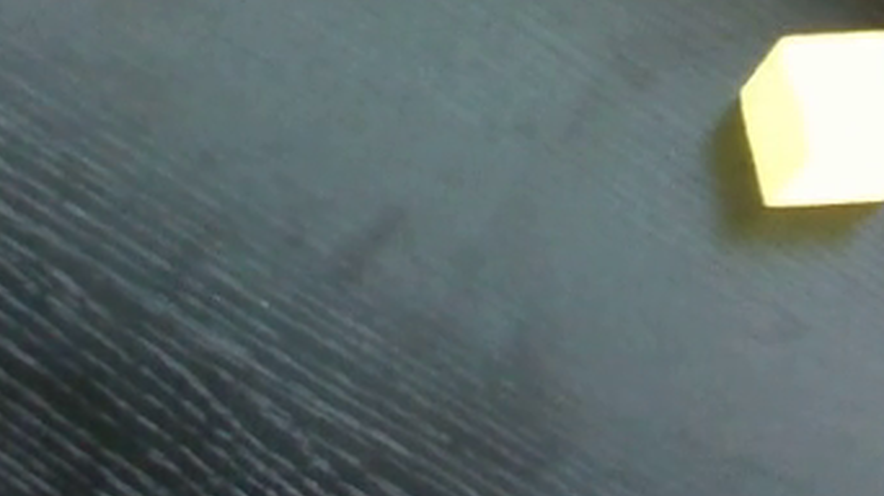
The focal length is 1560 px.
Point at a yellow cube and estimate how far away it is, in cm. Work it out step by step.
Pixel: (836, 109)
Edge pixels: (837, 35), (846, 203)
Span in the image = sqrt((846 - 837)^2 + (203 - 35)^2) = 168 px
Physical span: about 4.7 cm
Distance = focal length * physical span / span in the image = 1560 * 4.7 / 168 = 43.6 cm
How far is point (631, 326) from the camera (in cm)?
41.6
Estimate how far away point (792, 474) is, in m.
0.406
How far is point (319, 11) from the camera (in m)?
0.440
